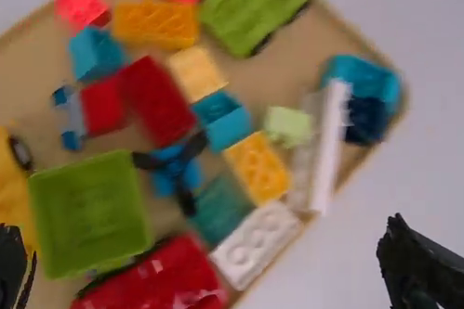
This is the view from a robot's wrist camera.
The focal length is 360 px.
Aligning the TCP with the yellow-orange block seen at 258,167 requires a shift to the right.
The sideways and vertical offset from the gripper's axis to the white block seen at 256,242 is 42 millimetres to the right and 122 millimetres down.
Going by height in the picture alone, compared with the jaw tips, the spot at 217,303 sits lower.
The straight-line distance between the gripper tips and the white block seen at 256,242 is 177 millimetres.
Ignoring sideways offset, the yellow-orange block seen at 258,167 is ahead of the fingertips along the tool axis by 150 millimetres.
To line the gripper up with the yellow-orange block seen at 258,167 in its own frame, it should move 45 millimetres to the right and 78 millimetres down.
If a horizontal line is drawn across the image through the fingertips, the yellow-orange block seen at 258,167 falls above it.
